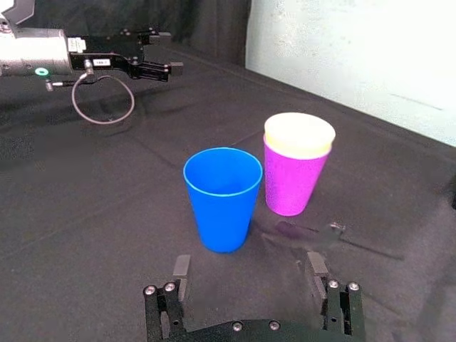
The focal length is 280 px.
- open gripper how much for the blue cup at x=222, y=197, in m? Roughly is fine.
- ~0.06 m.
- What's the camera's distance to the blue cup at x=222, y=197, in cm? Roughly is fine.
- ~20 cm.
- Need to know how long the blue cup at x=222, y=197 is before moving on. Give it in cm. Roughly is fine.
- ~9 cm.
